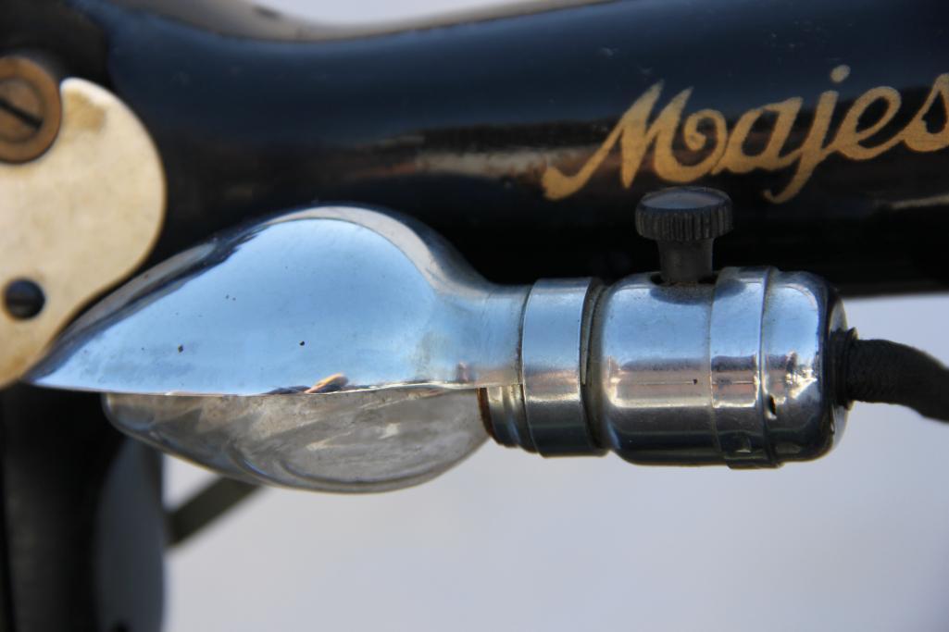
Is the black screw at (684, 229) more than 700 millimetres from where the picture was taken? nope
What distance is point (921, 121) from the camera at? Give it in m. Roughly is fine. approx. 0.34 metres
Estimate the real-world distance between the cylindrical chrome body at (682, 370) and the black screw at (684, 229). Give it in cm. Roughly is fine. approx. 2 centimetres
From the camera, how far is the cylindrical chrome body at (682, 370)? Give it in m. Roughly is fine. approx. 0.33 metres
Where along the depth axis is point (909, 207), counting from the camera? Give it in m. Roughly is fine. approx. 0.35 metres
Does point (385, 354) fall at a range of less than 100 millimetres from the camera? nope
